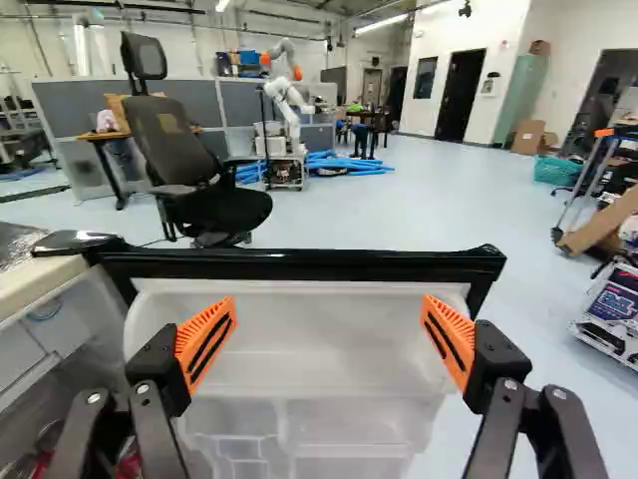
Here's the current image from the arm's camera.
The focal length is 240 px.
<question>From where the camera stands, is point 511,81 or the teal basket at 557,170 closer?
A) the teal basket at 557,170 B) point 511,81</question>
<answer>A</answer>
<question>is the cart at 286,172 nearer to camera compared to the cardboard box at 526,137
A) No B) Yes</question>
<answer>B</answer>
<question>Would the black office chair at 177,139 be more than 2.5 m from the camera in this shot?
A) No B) Yes</question>
<answer>A</answer>
<question>Which object lies further away from the lens, point 337,70 or the grey partition at 62,105?
A) point 337,70 B) the grey partition at 62,105</question>
<answer>A</answer>
<question>What is the Euclidean distance between the teal basket at 557,170 and the cardboard box at 526,137?
A) 0.6 m B) 2.6 m C) 0.3 m D) 1.2 m</question>
<answer>B</answer>
<question>What's the z-distance of point 356,229 from the camera?
A) 5.2 m B) 1.3 m C) 2.1 m D) 3.3 m</question>
<answer>C</answer>
<question>Where along the depth axis is point 459,28, counting from the camera?
A) 5.7 m B) 2.6 m</question>
<answer>A</answer>
<question>How far is the black office chair at 177,139 to the cart at 286,172?
A) 3.7 m B) 1.8 m</question>
<answer>B</answer>
